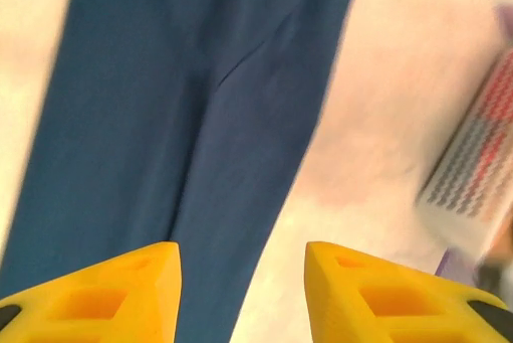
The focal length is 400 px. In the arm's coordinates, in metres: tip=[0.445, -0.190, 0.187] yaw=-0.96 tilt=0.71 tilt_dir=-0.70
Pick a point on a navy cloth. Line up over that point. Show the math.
Navy cloth: pixel (215, 72)
Where the gripper would land: (48, 115)
Error right in the image ≈ 0.109 m
Error up in the image ≈ 0.009 m
Image right, in the arm's axes = (cos(yaw), sin(yaw)) = (cos(-0.96), sin(-0.96)) = (0.574, -0.819)
Image up, in the arm's axes = (-sin(yaw), cos(yaw)) = (0.819, 0.574)
Move = error right × image right + error up × image up = 0.109 × (0.574, -0.819) + 0.009 × (0.819, 0.574) = (0.070, -0.084) m
New position = tip + move = (0.445, -0.190) + (0.070, -0.084) = (0.515, -0.274) m
Distance to move = √(0.070² + (-0.084)²) = 0.109 m
Lined up before moving (within 0.02 m)? 0.109 ≥ 0.02, so no
